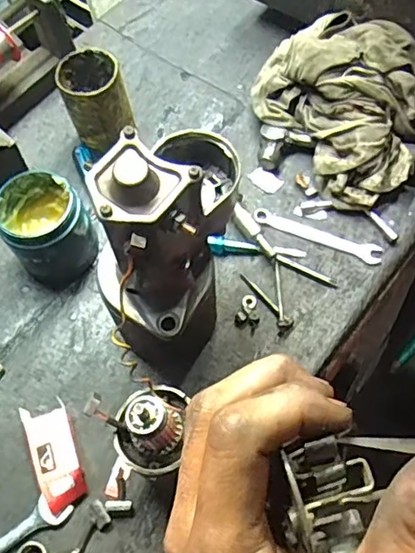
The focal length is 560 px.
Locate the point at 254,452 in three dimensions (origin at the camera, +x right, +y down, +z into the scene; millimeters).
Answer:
(15, 56, 178)

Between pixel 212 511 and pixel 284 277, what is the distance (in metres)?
0.510

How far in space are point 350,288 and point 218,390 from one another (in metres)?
0.463

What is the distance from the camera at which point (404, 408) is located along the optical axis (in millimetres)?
1426

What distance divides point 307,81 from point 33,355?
0.449 metres

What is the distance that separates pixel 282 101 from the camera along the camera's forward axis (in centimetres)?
71.4

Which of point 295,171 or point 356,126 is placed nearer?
point 356,126

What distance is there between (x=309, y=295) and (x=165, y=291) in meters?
0.216

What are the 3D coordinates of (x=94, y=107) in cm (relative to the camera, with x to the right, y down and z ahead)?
(-13.5, -20.2, 67.2)

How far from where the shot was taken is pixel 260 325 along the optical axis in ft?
2.091

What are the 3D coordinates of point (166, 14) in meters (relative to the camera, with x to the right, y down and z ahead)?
(-0.065, -0.421, 0.895)

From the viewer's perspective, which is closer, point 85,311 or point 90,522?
point 90,522

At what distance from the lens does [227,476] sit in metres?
0.177

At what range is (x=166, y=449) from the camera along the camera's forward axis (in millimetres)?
477

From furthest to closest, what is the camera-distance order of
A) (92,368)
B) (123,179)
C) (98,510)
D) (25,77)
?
(25,77) → (92,368) → (98,510) → (123,179)

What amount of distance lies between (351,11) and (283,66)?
0.101 meters

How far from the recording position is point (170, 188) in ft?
1.310

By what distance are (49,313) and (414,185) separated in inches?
18.51

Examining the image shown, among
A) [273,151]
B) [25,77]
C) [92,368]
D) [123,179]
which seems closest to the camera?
[123,179]

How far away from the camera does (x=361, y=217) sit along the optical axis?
0.680 meters

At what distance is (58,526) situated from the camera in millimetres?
562

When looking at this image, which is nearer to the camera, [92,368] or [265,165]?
[92,368]

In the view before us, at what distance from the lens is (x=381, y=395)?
1.432 m
